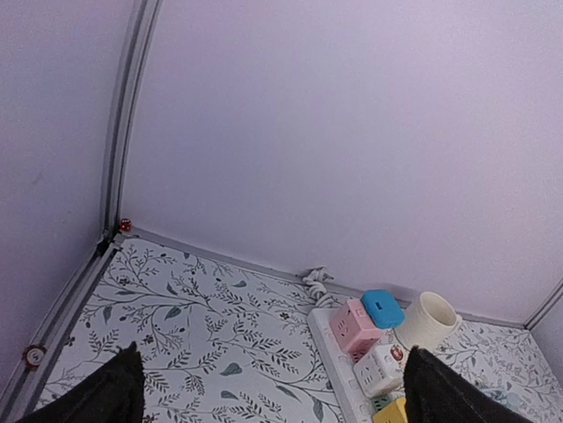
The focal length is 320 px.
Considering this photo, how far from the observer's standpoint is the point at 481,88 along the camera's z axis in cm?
44.0

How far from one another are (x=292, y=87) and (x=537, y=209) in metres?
0.60

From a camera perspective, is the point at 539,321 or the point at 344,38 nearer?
the point at 344,38

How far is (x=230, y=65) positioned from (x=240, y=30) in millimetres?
55

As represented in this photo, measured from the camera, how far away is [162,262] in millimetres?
500

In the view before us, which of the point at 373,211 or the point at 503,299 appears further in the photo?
the point at 503,299

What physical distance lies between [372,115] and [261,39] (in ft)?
0.67

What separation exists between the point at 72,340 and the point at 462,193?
67.8 cm

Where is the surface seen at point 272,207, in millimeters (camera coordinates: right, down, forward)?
(-16, -7, 548)

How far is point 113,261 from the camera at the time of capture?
458mm

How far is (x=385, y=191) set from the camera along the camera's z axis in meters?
0.54

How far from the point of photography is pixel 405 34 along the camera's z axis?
40.4cm

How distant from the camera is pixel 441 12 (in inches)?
15.05

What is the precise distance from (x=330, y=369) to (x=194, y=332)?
20.3 centimetres

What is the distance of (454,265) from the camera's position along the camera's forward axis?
626 millimetres

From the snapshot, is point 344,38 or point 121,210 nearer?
point 344,38

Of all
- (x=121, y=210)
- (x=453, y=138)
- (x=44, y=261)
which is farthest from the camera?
(x=121, y=210)

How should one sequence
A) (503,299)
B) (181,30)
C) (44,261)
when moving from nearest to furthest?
1. (44,261)
2. (181,30)
3. (503,299)

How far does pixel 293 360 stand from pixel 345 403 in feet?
0.33

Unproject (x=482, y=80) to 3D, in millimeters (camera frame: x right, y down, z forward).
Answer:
(342, -220, 433)

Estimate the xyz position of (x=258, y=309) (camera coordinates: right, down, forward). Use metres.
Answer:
(-0.037, 0.158, 0.493)

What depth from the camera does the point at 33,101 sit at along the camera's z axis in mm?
226

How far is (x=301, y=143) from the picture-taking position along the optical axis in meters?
0.49
